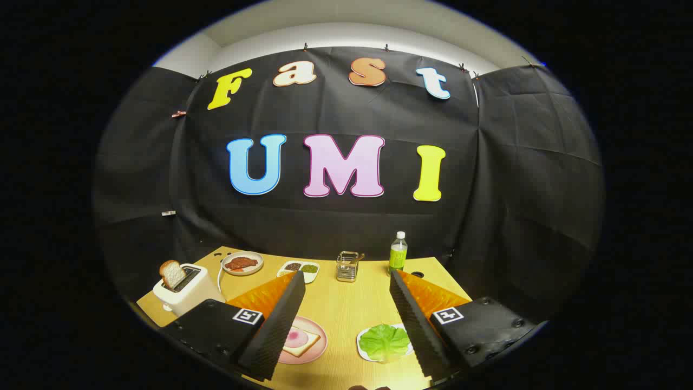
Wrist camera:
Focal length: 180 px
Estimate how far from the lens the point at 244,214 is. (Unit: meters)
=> 0.807 m
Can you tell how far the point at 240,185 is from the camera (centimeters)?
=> 77.8 cm
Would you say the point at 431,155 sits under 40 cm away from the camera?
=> No
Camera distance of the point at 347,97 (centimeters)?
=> 72.8 cm
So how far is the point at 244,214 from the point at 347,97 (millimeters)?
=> 858 mm
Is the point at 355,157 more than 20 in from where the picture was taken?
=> Yes
